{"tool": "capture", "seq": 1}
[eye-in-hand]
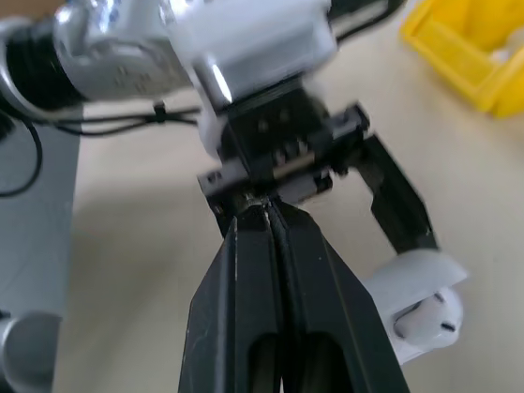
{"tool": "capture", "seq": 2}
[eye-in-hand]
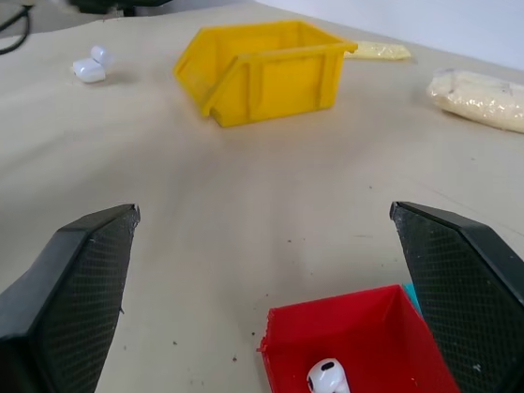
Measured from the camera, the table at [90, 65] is 48.9cm away.
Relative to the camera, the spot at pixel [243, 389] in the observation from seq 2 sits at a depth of 18.8cm.
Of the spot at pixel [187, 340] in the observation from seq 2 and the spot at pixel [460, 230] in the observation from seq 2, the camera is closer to the spot at pixel [460, 230] in the observation from seq 2.
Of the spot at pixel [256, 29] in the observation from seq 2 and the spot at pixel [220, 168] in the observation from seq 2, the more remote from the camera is the spot at pixel [256, 29] in the observation from seq 2.
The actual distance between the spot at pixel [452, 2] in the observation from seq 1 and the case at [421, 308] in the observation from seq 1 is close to 30.5cm.
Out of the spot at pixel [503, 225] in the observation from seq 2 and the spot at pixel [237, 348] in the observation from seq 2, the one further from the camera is the spot at pixel [503, 225] in the observation from seq 2.
